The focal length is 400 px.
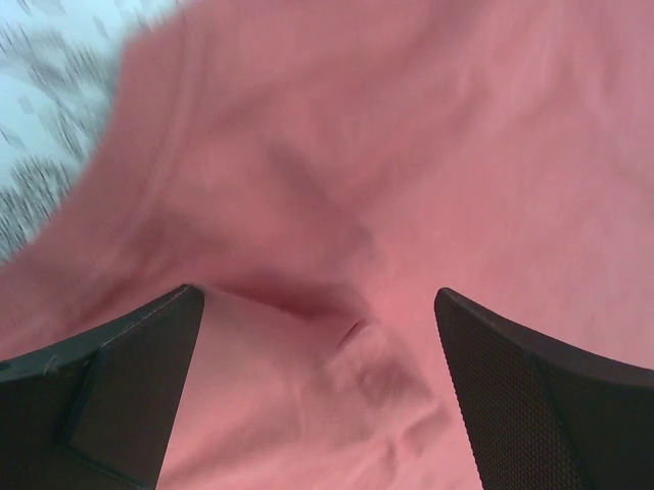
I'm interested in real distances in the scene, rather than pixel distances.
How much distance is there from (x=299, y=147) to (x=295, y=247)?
0.042m

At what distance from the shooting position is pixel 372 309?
0.646 feet

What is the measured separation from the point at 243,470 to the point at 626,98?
27.3 cm

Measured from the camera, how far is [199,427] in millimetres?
190

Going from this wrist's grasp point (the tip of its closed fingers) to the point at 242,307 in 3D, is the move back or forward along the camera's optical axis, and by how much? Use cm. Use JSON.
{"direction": "forward", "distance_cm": 2.7}

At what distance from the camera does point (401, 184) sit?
0.179 meters

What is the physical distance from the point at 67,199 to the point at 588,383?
16.0 centimetres

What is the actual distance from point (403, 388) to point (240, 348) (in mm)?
95

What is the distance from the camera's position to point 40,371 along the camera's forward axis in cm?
7.2

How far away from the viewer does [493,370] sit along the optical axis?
10.1 cm

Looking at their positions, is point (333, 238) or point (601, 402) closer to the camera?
point (601, 402)

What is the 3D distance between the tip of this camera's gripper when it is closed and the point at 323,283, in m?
0.035

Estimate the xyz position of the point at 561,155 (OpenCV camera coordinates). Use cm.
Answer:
(12.2, -4.7, 20.0)

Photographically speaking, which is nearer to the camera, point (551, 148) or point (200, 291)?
point (200, 291)

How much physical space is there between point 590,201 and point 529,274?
0.050 meters

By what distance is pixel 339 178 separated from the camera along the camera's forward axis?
17.0 cm

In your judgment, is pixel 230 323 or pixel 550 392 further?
pixel 230 323

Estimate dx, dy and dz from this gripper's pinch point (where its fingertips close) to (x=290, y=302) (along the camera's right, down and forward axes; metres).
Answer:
(-0.011, 0.007, 0.034)

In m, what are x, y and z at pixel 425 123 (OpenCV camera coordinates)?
(0.046, -0.055, 0.173)

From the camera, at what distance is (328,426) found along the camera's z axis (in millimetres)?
213

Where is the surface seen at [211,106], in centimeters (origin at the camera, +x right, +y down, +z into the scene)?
(-4.0, -5.2, 14.7)

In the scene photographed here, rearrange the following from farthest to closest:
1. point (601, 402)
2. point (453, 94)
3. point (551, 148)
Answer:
point (551, 148)
point (453, 94)
point (601, 402)

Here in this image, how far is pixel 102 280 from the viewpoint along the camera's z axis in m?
0.156

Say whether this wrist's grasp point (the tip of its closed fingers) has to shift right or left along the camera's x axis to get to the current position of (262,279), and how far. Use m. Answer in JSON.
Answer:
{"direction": "left", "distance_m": 0.023}

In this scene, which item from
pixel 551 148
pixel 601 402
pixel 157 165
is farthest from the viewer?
pixel 551 148

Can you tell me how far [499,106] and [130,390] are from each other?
0.183 m

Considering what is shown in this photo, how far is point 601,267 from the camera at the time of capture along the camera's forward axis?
9.27 inches
